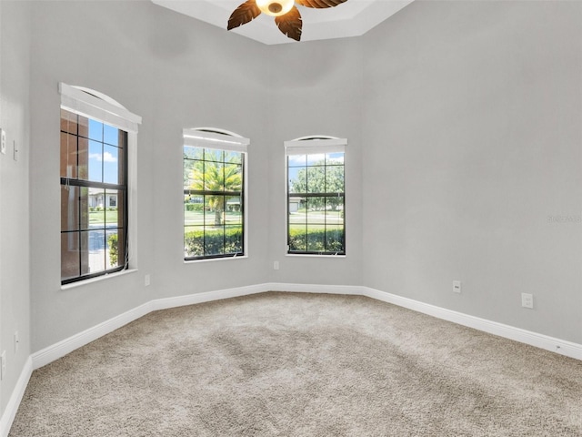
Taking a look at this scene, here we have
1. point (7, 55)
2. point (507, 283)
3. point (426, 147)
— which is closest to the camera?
point (7, 55)

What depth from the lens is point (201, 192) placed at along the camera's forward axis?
14.0ft

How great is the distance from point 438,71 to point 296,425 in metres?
3.61

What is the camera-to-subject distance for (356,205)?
4.53 metres

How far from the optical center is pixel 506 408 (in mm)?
1939

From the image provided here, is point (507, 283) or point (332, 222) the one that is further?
point (332, 222)

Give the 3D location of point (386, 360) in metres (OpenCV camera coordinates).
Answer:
(0.73, 1.09, 2.55)

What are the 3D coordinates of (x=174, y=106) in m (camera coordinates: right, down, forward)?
(-1.39, -1.33, 3.94)

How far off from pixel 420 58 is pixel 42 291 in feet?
14.2

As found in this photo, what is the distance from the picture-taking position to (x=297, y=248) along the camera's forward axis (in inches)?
188

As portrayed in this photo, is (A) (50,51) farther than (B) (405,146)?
No

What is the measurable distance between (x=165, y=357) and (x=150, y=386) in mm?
446

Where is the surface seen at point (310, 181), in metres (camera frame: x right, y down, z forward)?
(0.28, -0.53, 4.73)

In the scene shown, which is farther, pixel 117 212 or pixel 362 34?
pixel 362 34

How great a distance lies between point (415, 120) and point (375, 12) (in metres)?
1.44

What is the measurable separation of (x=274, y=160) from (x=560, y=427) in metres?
3.88

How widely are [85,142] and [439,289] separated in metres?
3.86

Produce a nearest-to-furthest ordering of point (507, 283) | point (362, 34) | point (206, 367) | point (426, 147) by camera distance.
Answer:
point (206, 367)
point (507, 283)
point (426, 147)
point (362, 34)

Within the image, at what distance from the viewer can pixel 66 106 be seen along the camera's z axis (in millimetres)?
2732

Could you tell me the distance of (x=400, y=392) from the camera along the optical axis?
209cm

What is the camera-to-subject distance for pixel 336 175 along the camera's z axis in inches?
183

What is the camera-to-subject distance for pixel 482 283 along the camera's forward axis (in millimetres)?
3227

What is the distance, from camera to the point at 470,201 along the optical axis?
3314 millimetres
